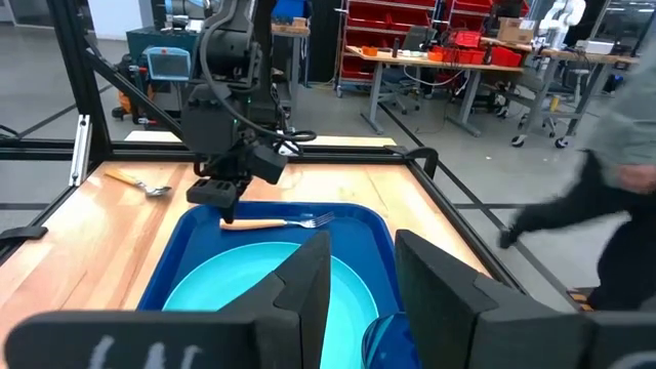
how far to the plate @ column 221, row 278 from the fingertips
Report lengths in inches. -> The fingertips are 15.5in from the plate @ column 221, row 278.
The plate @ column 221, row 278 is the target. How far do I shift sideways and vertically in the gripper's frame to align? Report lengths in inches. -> Move the gripper 6.2in left and 8.8in down.
